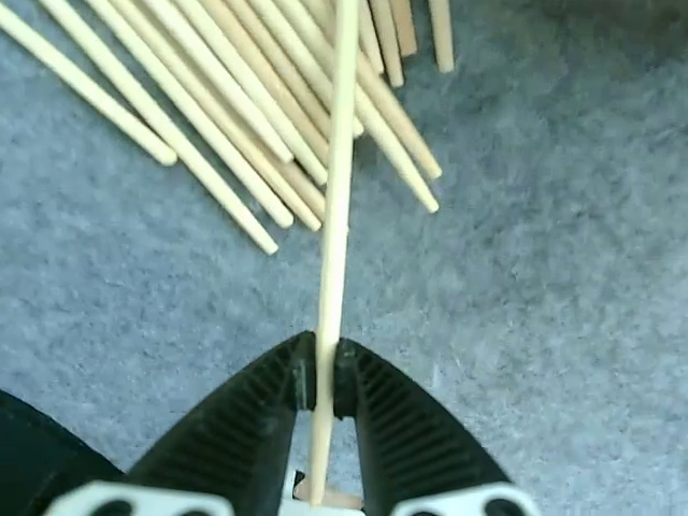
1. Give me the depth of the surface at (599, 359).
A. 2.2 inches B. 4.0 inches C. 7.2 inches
C. 7.2 inches
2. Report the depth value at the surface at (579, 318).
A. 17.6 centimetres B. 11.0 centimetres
A. 17.6 centimetres
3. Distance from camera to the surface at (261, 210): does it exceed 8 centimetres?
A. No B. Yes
B. Yes
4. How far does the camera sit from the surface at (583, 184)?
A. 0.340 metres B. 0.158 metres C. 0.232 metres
B. 0.158 metres
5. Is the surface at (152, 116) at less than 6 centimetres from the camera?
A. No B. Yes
A. No
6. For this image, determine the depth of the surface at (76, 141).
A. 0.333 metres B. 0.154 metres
B. 0.154 metres
